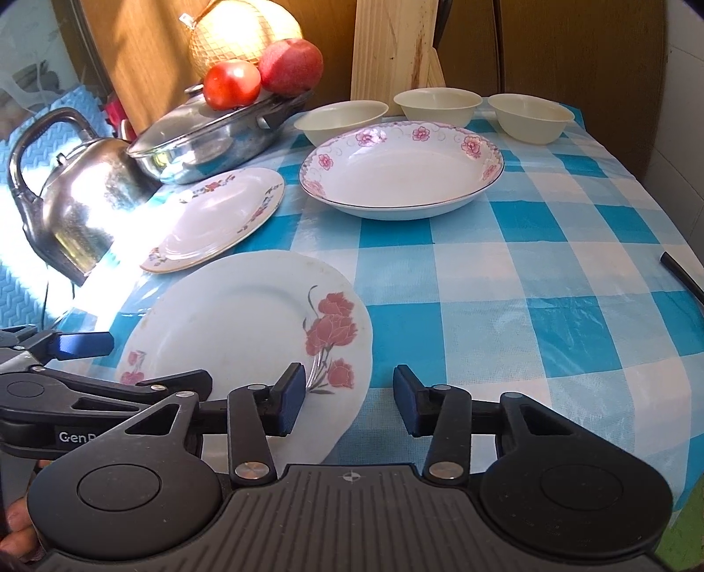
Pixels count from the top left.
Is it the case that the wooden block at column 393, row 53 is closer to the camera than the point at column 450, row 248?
no
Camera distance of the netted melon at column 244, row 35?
308 millimeters
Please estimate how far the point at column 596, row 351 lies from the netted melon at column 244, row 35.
492 millimeters
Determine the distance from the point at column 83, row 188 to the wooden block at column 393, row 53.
493 millimeters
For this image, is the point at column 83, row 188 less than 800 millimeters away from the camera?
yes
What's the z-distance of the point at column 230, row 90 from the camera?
299 millimeters
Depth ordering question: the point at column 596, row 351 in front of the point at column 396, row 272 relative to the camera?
yes
